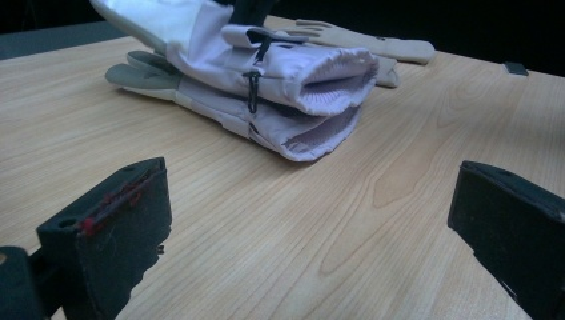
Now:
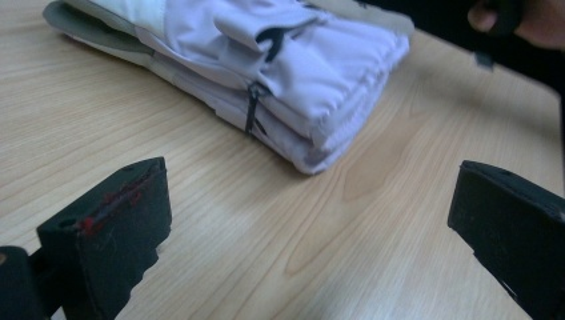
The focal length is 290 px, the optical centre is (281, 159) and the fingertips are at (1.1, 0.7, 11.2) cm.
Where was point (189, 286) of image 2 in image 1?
[232, 287]
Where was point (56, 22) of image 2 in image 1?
[114, 77]
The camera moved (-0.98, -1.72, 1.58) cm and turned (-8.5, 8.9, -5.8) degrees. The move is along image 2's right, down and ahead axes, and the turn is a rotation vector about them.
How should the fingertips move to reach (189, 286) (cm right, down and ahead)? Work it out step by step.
Match in image 1: (232, 287)
Lens distortion: small
Corrected for the turn = (232, 287) rotated by (8.5, -8.9, 5.8) degrees = (177, 235)
Parallax in y = 235 - 286 = -51 px
Pixels from centre = 235 - 159 = 76 px
Depth = (focal length · move down - pixels from centre · move ahead) / parallax = (290 · (-1.72) - 76 · 1.58) / (-51) = (-498.8 - 120.08) / (-51) = -618.88 / (-51) = 12.1 cm
Right of the camera = (x - centre x) · depth / focal length = (189 - 281) · 12.1 / 290 = -3.8 cm
Down from the camera = (y - centre y) · depth / focal length = (286 - 159) · 12.1 / 290 = 5.3 cm
From the fingertips = (right, down, depth) - fingertips = (-3.8, 5.3, 12.1) - (1.1, 0.7, 11.2) = (-4.9, 4.6, 0.9) cm
If I closed now, would that point be between the fingertips? no
